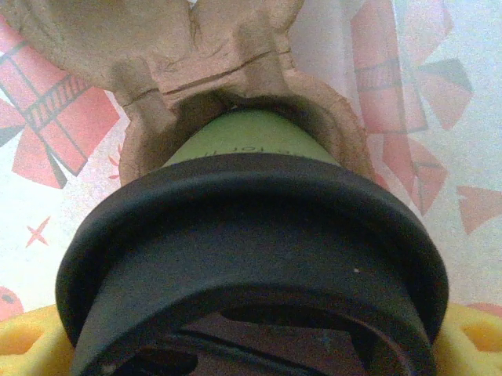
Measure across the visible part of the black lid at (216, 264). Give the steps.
True span ≈ 8.0 cm
Opposite edges: (60, 264), (443, 264)
Apparent span = 443 − 60 = 383 px
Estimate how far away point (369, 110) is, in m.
0.152
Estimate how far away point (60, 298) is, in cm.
6.7
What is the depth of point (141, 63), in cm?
12.5
